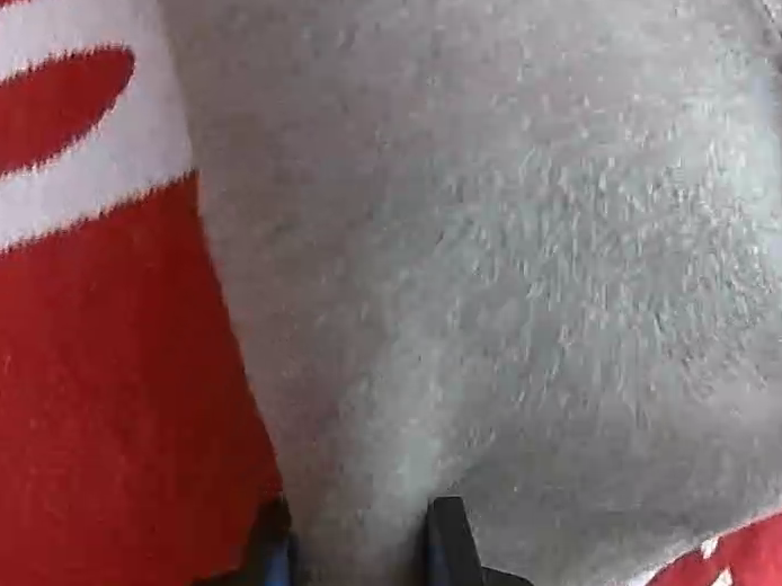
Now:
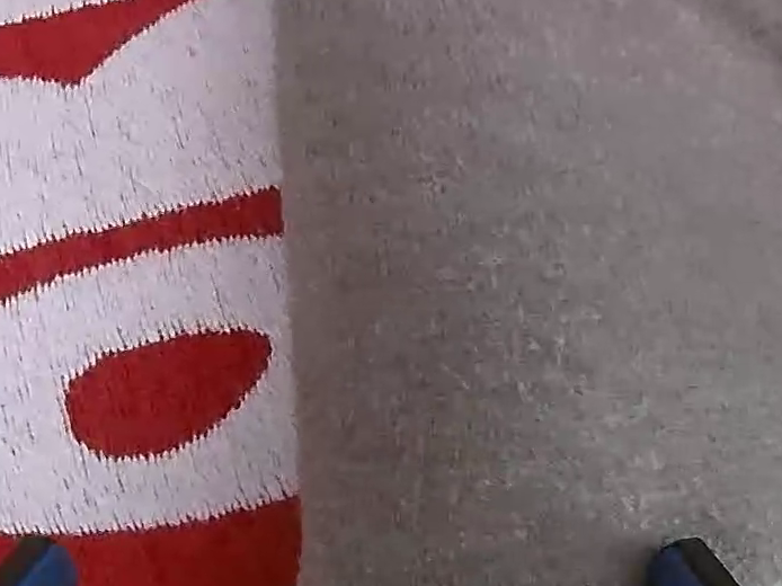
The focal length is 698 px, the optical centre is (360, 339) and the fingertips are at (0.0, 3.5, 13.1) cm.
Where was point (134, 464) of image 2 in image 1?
[17, 177]
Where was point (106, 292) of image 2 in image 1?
out of view
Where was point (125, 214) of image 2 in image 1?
out of view
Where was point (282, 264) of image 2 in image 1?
out of view
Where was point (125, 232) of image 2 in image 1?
out of view
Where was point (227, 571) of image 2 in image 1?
[129, 266]
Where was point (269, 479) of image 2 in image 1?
[154, 165]
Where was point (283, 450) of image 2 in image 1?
[162, 137]
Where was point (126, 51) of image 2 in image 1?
out of view
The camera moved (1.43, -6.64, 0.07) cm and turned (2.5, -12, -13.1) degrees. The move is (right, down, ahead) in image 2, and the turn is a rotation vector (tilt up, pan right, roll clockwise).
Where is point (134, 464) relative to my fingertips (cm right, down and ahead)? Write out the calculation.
Match in image 1: (17, 177)
Lens distortion: too large to triangulate
Depth ≈ 14.2 cm
Right of the camera ≈ -4.8 cm
Down from the camera ≈ 2.7 cm
From the fingertips = (right, down, depth) − fingertips = (-4.8, 2.7, 14.2) − (0.0, 3.5, 13.1) = (-4.8, -0.8, 1.1) cm
Between the fingers? maybe
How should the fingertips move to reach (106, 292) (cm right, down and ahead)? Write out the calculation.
Match in image 1: out of view, so can't triangulate
Depth ≈ 14.7 cm
Right of the camera ≈ -5.6 cm
Down from the camera ≈ -1.0 cm
From the fingertips = (right, down, depth) − fingertips = (-5.6, -1.0, 14.7) − (0.0, 3.5, 13.1) = (-5.6, -4.5, 1.6) cm
Between the fingers? no
